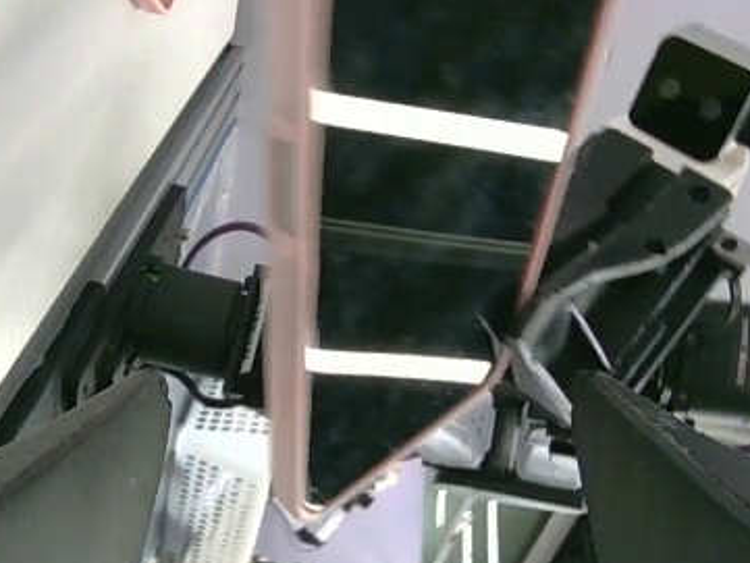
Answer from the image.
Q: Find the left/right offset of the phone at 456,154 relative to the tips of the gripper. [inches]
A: 0.7 in to the right.
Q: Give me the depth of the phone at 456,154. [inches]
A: 6.0 in.
